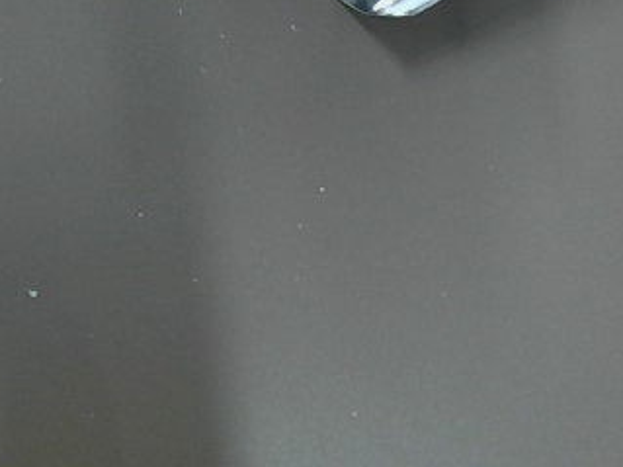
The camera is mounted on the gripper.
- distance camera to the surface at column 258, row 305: 14 inches
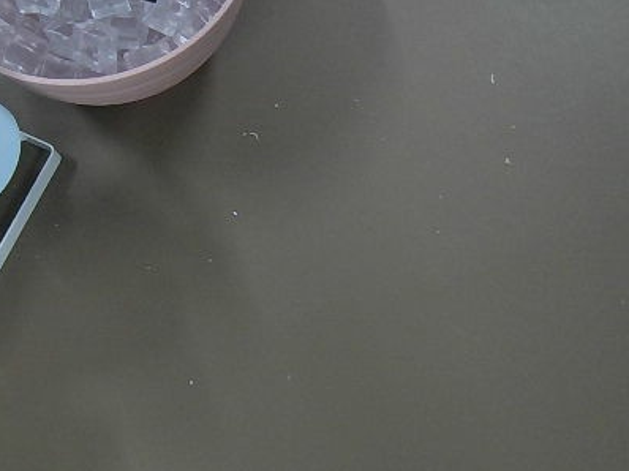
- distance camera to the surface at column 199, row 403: 17 inches
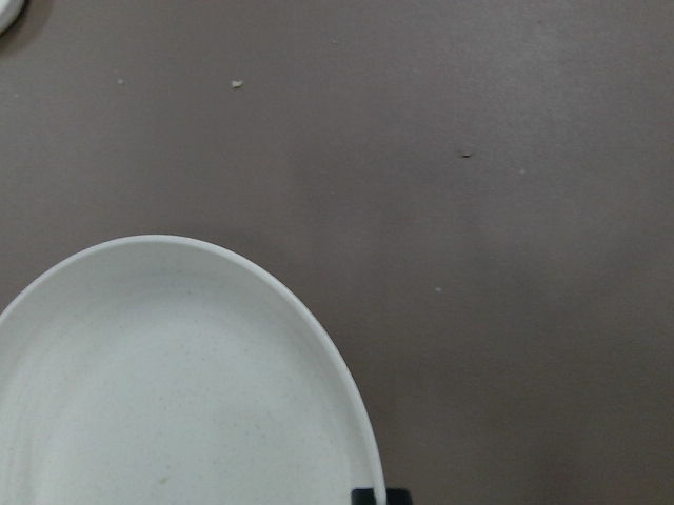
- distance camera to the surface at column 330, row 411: 8 inches
